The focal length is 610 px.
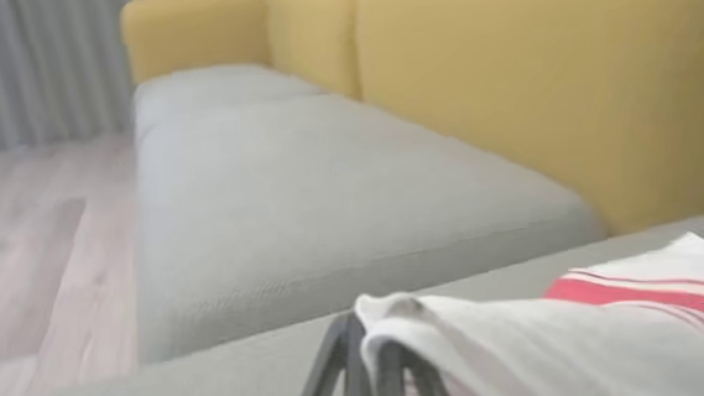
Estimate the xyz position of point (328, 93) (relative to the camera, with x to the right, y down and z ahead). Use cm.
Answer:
(-6.5, -29.7, 180.7)

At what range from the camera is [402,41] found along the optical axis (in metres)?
1.380

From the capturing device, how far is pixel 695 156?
700 mm

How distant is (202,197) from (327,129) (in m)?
0.352

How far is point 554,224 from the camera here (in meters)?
0.720

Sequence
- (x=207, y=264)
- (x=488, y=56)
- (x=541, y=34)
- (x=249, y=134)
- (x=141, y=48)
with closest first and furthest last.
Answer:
(x=207, y=264) < (x=541, y=34) < (x=488, y=56) < (x=249, y=134) < (x=141, y=48)

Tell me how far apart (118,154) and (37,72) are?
90.9 centimetres

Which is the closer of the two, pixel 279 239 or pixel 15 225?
pixel 279 239

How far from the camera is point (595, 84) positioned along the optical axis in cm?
78.1

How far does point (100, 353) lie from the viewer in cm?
119.5

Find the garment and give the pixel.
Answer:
(593,389)

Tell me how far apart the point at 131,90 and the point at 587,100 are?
3.309 metres

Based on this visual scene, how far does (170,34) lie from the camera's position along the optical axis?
279.5 cm

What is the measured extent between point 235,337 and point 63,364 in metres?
0.742

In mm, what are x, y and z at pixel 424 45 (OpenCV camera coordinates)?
(149, -304, 1264)

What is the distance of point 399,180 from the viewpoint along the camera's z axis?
0.808 m

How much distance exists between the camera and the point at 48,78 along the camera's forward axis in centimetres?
352.0

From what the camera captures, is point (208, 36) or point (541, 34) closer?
point (541, 34)
